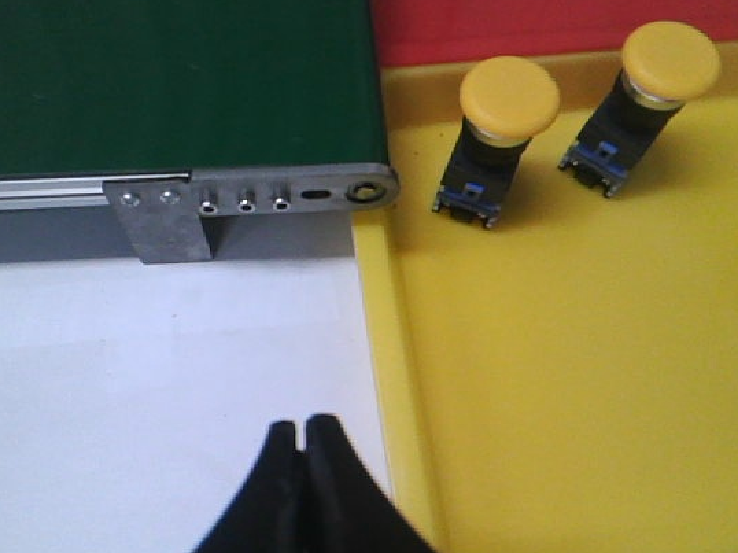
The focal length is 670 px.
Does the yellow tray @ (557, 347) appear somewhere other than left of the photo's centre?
Yes.
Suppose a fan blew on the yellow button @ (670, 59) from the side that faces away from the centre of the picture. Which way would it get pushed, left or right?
Left.
